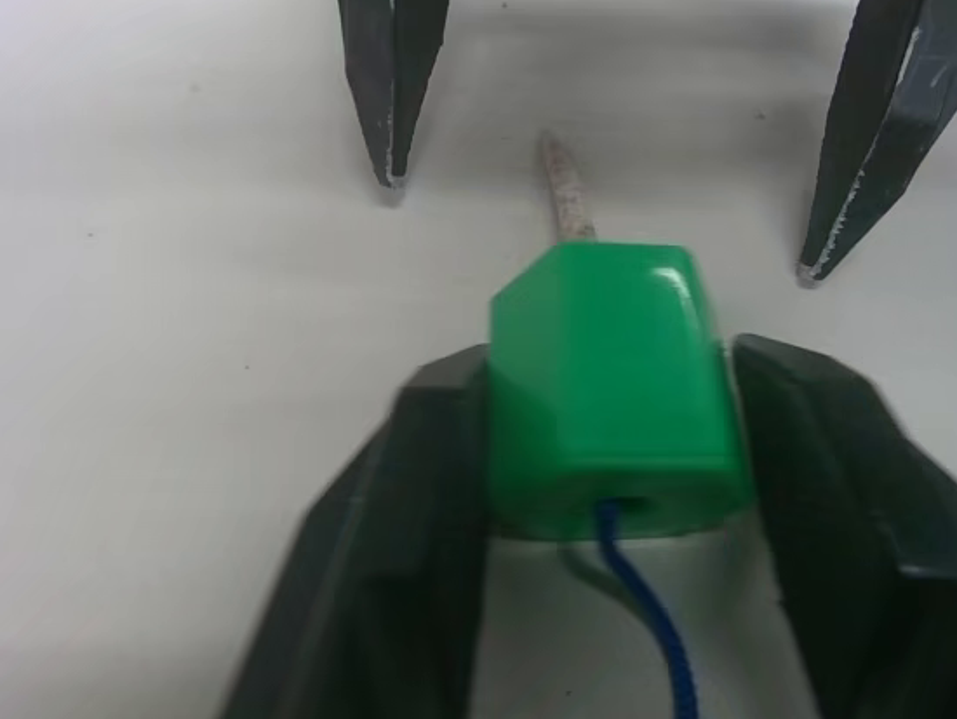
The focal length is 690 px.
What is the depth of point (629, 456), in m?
0.073
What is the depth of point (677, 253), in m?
0.090
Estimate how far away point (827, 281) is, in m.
0.117
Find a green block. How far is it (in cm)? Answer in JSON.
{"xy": [613, 404], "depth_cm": 7.7}
